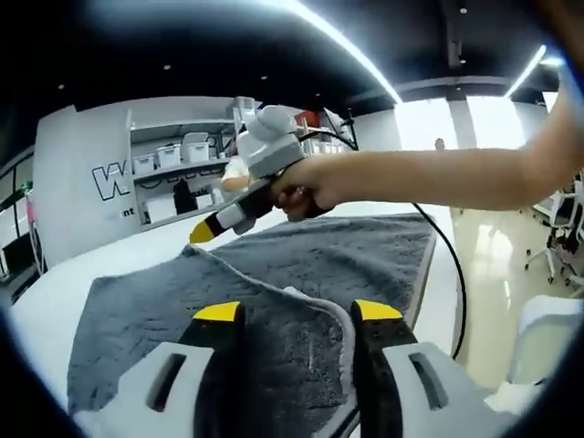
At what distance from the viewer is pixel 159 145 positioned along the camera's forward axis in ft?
6.753

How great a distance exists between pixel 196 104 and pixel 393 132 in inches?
188.08

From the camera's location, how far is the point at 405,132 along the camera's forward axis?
425.0 centimetres

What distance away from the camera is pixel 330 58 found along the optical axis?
2.446 meters

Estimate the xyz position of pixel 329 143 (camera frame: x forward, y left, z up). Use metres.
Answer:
(4.343, -0.816, 1.798)

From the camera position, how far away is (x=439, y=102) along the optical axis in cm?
337.2

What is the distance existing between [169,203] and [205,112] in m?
1.658

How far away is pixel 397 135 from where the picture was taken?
14.471ft

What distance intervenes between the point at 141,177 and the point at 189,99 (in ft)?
5.437

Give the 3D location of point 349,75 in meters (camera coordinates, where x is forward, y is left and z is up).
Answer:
(3.041, -1.107, 2.930)

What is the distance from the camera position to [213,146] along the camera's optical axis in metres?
2.813

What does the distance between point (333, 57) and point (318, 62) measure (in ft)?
0.951

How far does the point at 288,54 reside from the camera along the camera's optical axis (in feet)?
7.132

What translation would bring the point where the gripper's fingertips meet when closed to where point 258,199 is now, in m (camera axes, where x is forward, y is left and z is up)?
(0.134, 0.047, 0.077)

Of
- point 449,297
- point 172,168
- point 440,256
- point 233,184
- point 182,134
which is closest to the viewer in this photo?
point 449,297

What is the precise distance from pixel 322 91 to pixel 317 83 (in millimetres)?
432

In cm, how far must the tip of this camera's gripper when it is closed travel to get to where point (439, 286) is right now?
14.4

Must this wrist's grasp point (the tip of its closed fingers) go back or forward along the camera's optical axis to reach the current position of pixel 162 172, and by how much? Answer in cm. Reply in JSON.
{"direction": "forward", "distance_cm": 161.5}

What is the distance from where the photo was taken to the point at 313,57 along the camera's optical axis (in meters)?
2.377

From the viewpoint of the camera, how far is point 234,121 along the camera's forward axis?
239.2cm

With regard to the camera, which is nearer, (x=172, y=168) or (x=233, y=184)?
(x=233, y=184)

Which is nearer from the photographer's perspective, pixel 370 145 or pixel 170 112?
pixel 170 112

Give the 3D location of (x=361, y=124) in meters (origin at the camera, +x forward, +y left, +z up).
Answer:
(4.924, -1.919, 2.741)

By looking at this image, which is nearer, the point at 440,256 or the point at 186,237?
the point at 440,256

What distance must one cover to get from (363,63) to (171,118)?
123.03 inches

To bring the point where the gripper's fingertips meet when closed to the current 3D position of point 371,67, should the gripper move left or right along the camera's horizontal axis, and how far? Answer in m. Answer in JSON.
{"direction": "right", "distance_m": 1.295}

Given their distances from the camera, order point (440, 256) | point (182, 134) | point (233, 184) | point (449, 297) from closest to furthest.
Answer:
point (449, 297), point (440, 256), point (233, 184), point (182, 134)
